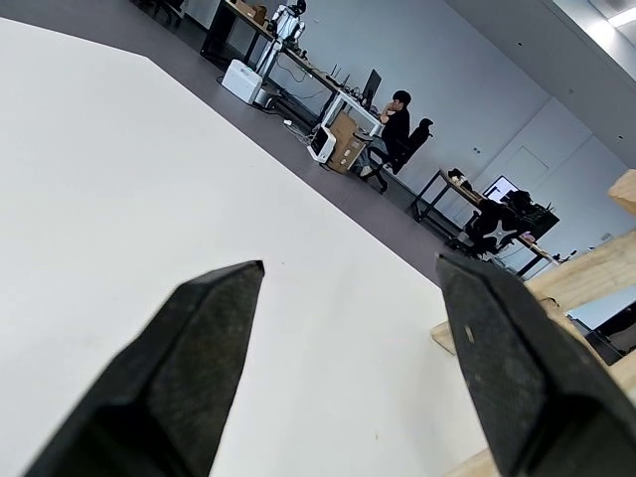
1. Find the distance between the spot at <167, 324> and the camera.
6.0 cm
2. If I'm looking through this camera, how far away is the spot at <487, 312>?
6.7 cm
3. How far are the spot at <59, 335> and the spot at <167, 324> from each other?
15.2 cm
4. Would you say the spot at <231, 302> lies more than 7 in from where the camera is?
no
